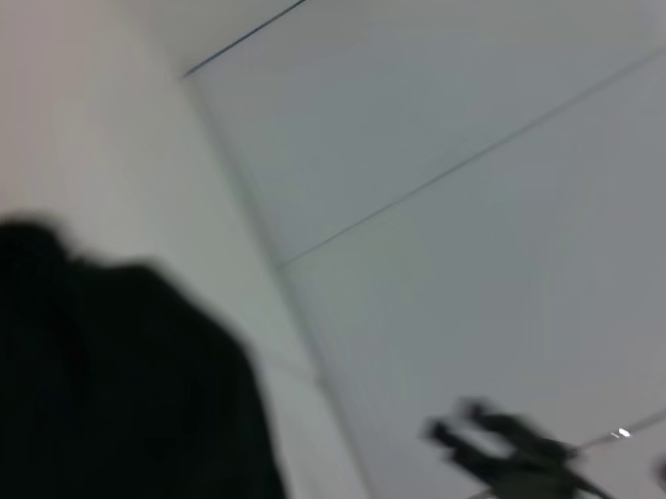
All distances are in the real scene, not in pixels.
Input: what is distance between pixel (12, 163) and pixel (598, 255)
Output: about 69.7 cm
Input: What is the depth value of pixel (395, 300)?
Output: about 99.0 cm
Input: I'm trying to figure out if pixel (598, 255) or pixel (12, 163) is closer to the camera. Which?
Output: pixel (12, 163)
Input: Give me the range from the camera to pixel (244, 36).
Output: about 119.9 cm
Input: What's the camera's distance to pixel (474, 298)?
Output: about 95.5 cm
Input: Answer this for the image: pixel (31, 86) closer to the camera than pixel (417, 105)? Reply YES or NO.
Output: YES
